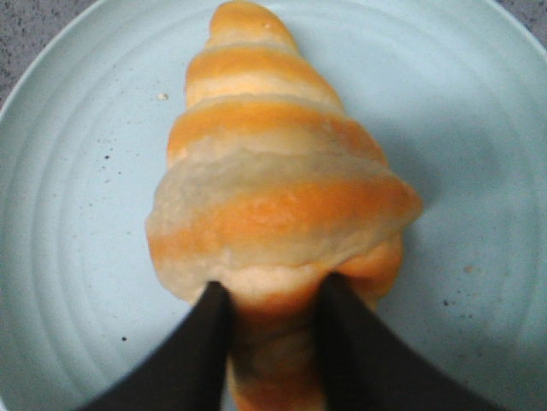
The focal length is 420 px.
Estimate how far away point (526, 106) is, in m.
0.145
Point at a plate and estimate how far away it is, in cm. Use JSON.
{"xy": [443, 77], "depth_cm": 16.1}
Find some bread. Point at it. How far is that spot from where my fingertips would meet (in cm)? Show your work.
Where the fingertips would meet: pixel (279, 310), depth ~ 11.7 cm
Bread: pixel (279, 194), depth ~ 10.2 cm
Ahead = object depth - fingertip depth = 10.2 - 11.7 = -1.5 cm
Right of the fingertips ~ 0.0 cm
Down from the fingertips ~ -3.2 cm
Straight-line distance = sqrt(ahead**2 + right**2 + down**2) = sqrt((-1.5)**2 + 0.0**2 + (-3.2)**2) = 3.5 cm
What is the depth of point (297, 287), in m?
0.102
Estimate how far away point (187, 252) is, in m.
0.111
